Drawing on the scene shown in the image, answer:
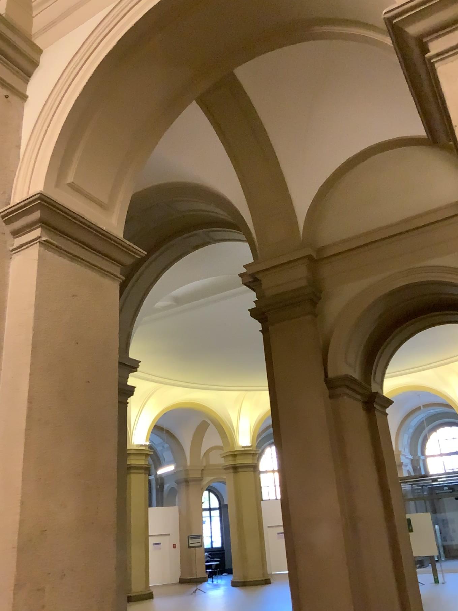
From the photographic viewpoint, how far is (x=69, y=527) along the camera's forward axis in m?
2.17

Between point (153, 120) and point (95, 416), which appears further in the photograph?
point (153, 120)

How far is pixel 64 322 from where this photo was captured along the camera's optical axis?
2.49 metres

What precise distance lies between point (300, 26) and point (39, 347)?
6.41ft

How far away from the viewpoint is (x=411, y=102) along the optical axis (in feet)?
7.06

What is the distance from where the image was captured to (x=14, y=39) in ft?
9.47

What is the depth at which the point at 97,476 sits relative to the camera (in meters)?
2.38

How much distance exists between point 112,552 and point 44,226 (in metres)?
1.48

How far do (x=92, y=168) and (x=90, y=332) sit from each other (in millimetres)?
874

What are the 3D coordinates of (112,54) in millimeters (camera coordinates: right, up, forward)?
(-564, 1220, 2616)

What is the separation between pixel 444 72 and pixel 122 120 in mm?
1722

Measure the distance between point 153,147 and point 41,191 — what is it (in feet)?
2.60

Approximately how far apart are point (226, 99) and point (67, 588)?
2.47 metres

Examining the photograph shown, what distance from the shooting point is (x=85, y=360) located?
8.26ft

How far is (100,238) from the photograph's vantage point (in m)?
2.78

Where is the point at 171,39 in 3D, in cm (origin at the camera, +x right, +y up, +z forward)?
(-29, 133, 269)

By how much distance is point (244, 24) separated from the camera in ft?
8.76

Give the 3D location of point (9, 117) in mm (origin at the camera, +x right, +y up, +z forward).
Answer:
(-1137, 971, 2780)

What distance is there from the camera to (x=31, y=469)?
209 centimetres
